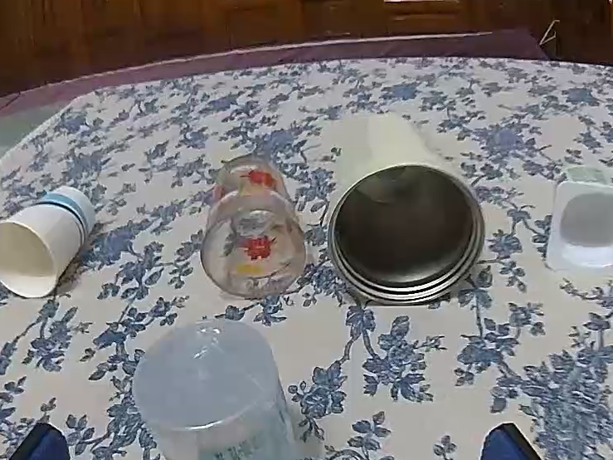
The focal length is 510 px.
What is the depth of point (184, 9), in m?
1.326
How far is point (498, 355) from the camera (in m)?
0.265
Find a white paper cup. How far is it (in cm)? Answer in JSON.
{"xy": [31, 247], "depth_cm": 36.0}
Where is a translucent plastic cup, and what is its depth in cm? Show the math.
Pixel: (206, 389)
Edges: (163, 453), (283, 393)
Size in pixels = √((283 − 163)² + (453 − 393)²) = 134 px
Real size ≈ 5.0 cm
Distance from the camera = focal length × real size ÷ size in pixels = 510 × 5.0 ÷ 134 = 19.0 cm
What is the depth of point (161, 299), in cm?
35.3
